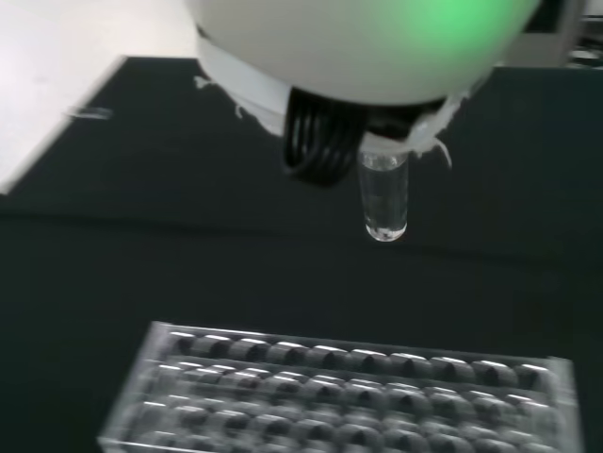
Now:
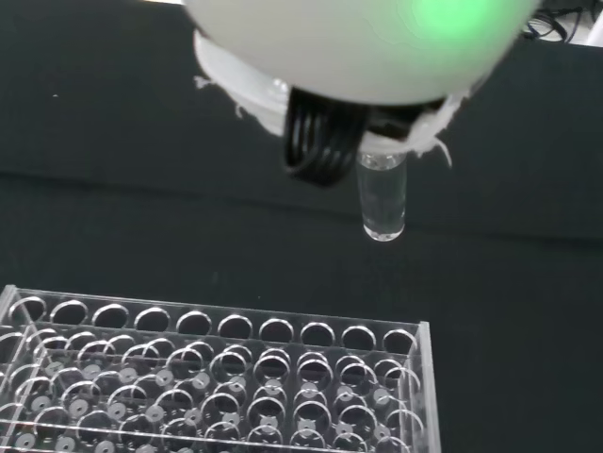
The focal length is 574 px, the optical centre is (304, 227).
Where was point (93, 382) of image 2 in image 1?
[233, 413]
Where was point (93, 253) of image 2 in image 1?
[222, 291]
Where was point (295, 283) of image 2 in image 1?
[413, 318]
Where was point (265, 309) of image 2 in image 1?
[386, 343]
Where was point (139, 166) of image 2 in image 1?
[256, 209]
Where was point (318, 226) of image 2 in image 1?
[431, 262]
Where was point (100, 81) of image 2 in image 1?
[215, 133]
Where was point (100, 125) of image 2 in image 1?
[218, 172]
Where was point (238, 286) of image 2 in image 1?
[358, 321]
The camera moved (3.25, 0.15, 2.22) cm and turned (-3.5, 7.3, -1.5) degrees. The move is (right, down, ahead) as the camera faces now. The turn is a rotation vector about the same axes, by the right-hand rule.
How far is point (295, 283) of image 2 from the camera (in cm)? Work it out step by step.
In image 1: (413, 318)
Lens distortion: small
Corrected for the turn = (413, 318) rotated by (3.5, -7.3, 1.5) degrees = (336, 283)
Shift in x = 336 − 295 = 41 px
Pixels from centre = 336 − 304 = 32 px
Depth = (focal length × move right − pixels from centre × move ahead) / shift = (574 × 3.25 − 32 × 2.22) / 41 = (1865.5 − 71.04) / 41 = 1794.46 / 41 = 43.8 cm
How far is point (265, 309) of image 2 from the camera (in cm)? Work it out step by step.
In image 1: (386, 343)
Lens distortion: small
Corrected for the turn = (386, 343) rotated by (3.5, -7.3, 1.5) degrees = (309, 307)
Shift in x = 309 − 265 = 44 px
Pixels from centre = 309 − 304 = 5 px
Depth = (focal length × move right − pixels from centre × move ahead) / shift = (574 × 3.25 − 5 × 2.22) / 44 = (1865.5 − 11.1) / 44 = 1854.4 / 44 = 42.1 cm
